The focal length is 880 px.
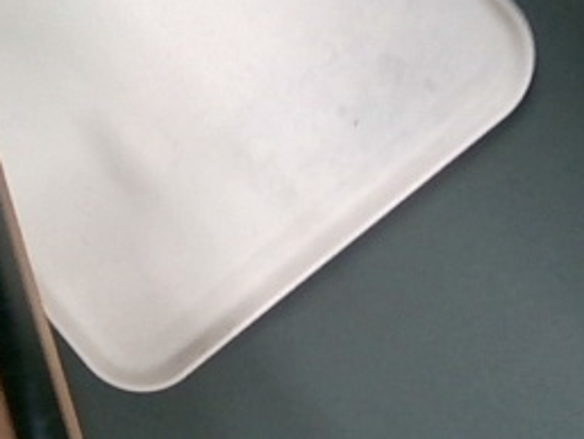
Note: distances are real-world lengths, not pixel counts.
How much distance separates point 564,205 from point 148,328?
0.213 m

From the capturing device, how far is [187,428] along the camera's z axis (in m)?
0.450

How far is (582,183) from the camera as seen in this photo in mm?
421

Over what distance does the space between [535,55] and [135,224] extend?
21.0 cm

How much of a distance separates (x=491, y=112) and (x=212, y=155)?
136mm

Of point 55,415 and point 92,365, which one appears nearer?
point 55,415

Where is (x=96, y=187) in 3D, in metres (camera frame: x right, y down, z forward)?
(-0.098, -0.016, 0.434)

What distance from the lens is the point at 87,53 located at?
1.395 feet

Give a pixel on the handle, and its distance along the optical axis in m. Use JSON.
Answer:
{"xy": [1, 290], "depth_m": 0.179}

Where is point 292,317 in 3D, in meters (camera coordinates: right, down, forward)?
(0.000, 0.048, 0.439)

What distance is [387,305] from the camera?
43.5cm

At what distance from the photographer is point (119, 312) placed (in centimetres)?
44.2

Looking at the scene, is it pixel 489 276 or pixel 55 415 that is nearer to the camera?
pixel 55 415

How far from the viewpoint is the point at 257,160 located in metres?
0.428

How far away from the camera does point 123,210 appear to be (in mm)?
435

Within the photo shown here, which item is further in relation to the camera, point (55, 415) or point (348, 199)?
point (348, 199)

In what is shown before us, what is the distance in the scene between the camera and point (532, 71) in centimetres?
41.5

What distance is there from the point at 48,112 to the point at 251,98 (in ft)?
0.332
